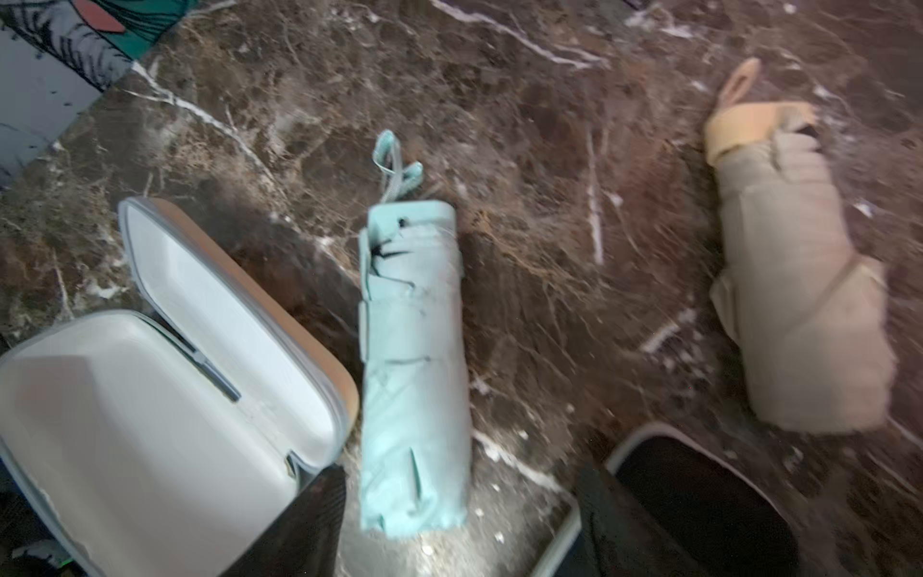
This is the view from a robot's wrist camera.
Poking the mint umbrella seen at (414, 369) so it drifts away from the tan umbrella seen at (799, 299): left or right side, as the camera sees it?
Right
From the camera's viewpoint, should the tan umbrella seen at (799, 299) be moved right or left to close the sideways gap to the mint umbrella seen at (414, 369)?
Left
